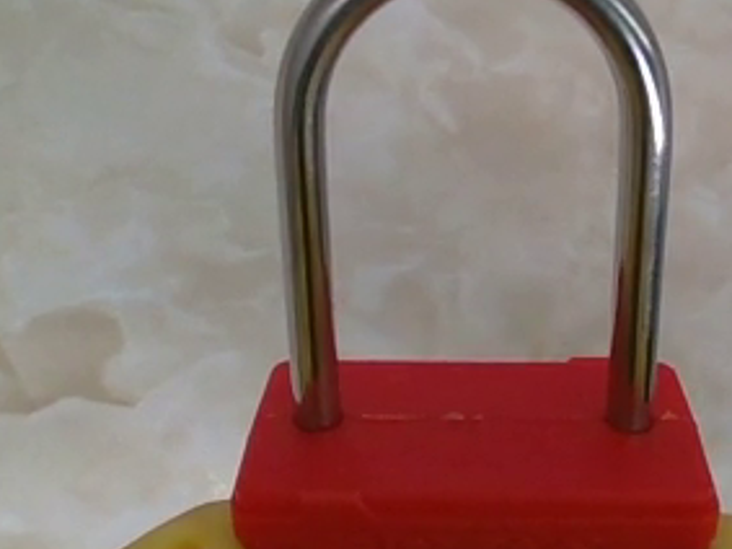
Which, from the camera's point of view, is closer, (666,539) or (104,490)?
(666,539)

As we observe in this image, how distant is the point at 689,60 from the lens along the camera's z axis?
389 mm

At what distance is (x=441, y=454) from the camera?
3.35 inches

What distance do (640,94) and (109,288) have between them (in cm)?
22.9

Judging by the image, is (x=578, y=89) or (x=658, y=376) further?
(x=578, y=89)

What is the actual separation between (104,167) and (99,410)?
0.218ft

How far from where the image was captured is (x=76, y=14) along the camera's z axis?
0.959 feet

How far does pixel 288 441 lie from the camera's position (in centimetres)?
8.8

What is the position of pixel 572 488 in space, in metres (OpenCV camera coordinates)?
(0.016, 0.017, 0.080)

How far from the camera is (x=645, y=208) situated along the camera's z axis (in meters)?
0.079

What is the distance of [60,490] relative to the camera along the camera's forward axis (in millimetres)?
274

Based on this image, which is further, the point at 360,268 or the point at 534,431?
the point at 360,268

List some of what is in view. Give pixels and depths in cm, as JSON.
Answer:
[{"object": "smooth steel U-shackle", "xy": [472, 102], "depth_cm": 34.3}]

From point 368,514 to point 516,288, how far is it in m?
0.265

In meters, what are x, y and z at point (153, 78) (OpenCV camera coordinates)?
(-0.061, -0.057, 0.299)

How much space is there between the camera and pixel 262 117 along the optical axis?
31.1 centimetres

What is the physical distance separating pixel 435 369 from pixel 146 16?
232 mm

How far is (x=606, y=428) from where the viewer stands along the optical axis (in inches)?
3.42
